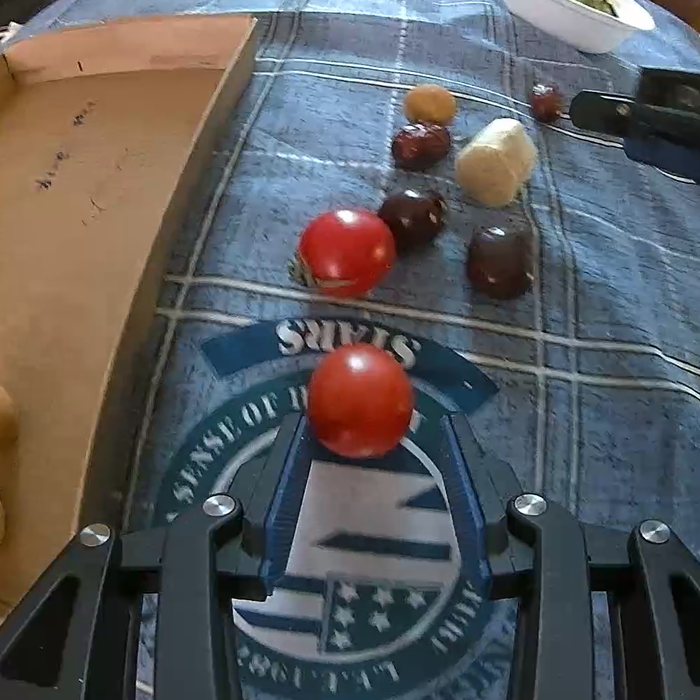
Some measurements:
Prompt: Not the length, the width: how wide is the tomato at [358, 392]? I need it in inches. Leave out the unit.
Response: 1.2

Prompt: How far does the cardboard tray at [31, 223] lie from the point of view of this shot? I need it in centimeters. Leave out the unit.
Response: 15.3

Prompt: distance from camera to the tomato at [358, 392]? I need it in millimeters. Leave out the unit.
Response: 119

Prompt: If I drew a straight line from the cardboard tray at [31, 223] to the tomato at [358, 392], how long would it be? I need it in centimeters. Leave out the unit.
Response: 17.5

